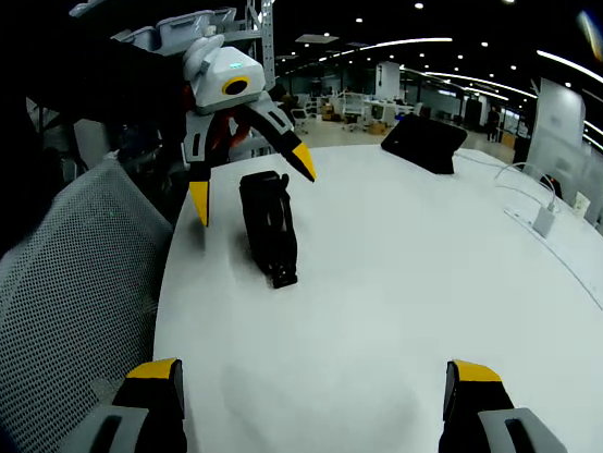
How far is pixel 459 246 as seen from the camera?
0.246 metres

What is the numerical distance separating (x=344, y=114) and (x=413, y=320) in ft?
14.779

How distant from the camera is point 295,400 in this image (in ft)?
0.409

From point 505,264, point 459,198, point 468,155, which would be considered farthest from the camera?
point 468,155

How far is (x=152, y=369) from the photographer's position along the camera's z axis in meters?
0.078

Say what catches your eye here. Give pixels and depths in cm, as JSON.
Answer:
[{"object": "tape", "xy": [267, 227], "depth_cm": 21.3}]

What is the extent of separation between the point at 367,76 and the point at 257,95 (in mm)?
6317

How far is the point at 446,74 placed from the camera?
159.65 inches

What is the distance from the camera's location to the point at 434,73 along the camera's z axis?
13.984ft

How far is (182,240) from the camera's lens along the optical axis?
0.963ft

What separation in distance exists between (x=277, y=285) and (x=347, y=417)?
0.133m

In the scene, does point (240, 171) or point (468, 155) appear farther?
point (468, 155)

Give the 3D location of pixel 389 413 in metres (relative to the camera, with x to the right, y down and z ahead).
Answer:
(0.058, 0.124, 0.108)

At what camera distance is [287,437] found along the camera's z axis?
101 millimetres

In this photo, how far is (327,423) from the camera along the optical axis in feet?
0.356

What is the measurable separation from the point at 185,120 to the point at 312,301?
0.795 ft

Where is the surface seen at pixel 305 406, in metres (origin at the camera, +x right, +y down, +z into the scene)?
(0.001, 0.120, 0.120)

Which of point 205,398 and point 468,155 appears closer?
point 205,398
